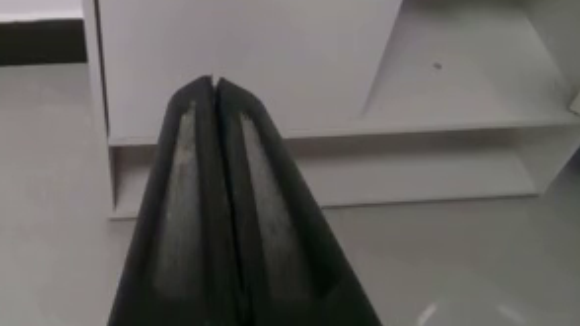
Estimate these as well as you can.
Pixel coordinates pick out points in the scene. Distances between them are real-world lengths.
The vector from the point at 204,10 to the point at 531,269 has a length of 43.9 cm.
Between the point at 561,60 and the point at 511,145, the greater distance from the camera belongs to the point at 511,145.
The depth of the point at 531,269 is 68.8 cm.
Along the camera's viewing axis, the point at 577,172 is 77.0 cm out.
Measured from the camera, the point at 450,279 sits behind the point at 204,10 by 23.1 cm.
